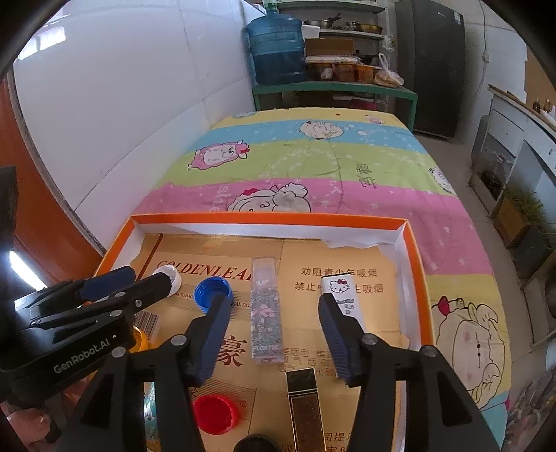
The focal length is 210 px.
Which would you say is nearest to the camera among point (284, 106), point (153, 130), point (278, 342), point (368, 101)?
point (278, 342)

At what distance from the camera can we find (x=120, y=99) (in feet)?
0.709

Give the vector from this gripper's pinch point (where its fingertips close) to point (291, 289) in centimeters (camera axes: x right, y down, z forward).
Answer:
(1.2, 0.1, 3.9)

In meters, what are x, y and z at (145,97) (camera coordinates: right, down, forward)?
(-0.241, -0.269, 0.269)

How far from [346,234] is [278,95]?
1.660m

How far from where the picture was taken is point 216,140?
16.20 inches

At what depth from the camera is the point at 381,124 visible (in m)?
0.390

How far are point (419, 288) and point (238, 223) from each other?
0.165m

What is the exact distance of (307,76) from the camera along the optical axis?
0.805 metres

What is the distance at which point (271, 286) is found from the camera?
0.150m

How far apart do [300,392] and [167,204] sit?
0.914 feet

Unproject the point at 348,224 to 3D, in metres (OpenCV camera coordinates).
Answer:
(0.062, -0.016, 0.176)

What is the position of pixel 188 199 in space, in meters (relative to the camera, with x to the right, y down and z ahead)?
(-0.120, -0.061, 0.274)

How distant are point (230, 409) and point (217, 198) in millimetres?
234

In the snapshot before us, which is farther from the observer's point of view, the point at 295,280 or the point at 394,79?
the point at 394,79

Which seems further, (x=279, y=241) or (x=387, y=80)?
(x=387, y=80)

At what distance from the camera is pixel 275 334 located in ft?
0.413

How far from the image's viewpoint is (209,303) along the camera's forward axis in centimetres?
16.7

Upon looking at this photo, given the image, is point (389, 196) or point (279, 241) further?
point (389, 196)

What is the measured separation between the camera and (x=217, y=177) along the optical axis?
0.988 feet

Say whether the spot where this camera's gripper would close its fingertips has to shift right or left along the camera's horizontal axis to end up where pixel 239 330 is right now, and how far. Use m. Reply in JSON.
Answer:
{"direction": "left", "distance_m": 0.028}

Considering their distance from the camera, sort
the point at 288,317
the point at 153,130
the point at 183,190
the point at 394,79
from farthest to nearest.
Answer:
the point at 394,79, the point at 153,130, the point at 183,190, the point at 288,317

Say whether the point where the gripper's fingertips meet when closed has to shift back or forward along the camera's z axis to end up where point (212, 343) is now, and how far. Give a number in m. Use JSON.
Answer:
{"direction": "back", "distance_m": 0.047}

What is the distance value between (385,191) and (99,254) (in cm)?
40.3

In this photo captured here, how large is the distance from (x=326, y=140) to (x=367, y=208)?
7.28 inches

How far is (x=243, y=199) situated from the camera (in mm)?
253

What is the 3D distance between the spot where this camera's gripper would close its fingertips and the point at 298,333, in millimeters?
35
